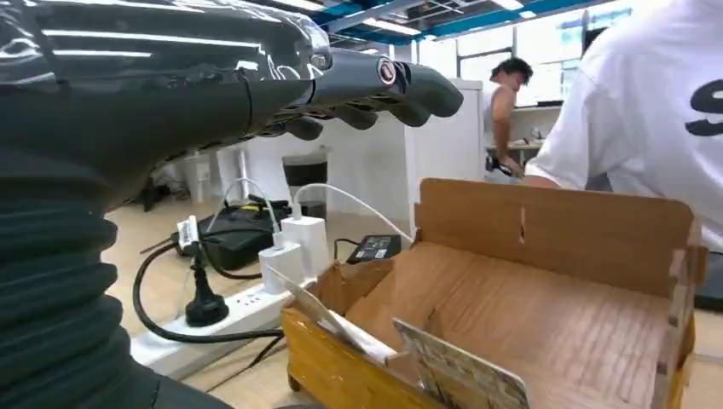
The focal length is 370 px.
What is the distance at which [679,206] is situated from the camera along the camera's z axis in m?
0.227

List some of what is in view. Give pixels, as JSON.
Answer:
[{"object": "patterned card", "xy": [460, 375]}, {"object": "pale card", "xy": [328, 319]}]
